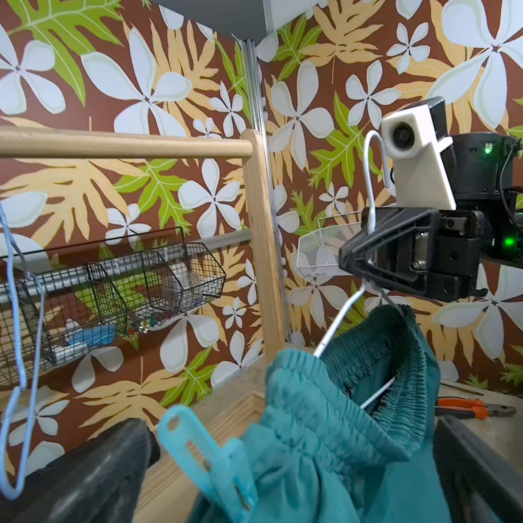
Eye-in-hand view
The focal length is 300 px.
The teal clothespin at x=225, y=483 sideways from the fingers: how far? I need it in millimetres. 27 mm to the left
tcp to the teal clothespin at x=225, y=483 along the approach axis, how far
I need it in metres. about 0.006 m
